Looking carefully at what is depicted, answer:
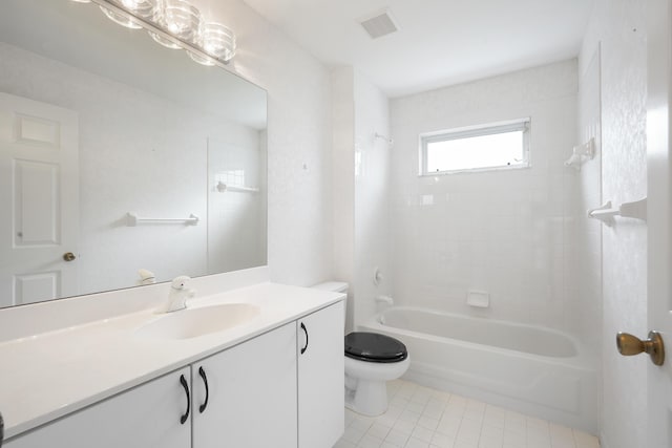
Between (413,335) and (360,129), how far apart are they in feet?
5.57

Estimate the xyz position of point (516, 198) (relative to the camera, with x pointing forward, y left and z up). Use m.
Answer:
(2.45, -1.53, 0.21)

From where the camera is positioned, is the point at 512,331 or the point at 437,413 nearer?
the point at 437,413

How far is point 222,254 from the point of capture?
152 cm

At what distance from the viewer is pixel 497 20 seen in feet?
5.84

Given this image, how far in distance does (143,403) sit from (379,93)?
2.80 metres

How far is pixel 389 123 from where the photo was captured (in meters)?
2.97

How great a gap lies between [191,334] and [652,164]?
1.49m

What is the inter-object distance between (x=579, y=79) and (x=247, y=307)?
281 cm

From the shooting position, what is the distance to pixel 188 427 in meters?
0.78

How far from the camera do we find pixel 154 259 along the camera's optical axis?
124 centimetres

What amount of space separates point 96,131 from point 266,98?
0.92 m

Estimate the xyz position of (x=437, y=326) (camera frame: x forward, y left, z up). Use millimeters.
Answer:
(2699, -951, -966)

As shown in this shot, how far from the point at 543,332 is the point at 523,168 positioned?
1339 mm

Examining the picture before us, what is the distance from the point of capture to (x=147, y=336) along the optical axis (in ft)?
3.38

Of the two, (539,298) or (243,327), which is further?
(539,298)

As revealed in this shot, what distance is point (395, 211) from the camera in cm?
297

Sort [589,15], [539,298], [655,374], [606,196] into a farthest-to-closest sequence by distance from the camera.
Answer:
1. [539,298]
2. [589,15]
3. [606,196]
4. [655,374]

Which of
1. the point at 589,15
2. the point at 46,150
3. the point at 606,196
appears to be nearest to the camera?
the point at 46,150

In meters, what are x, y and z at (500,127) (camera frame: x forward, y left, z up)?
(2.59, -1.48, 0.87)

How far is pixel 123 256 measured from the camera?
1.14 m

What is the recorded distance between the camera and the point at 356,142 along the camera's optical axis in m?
2.35

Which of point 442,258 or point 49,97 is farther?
point 442,258
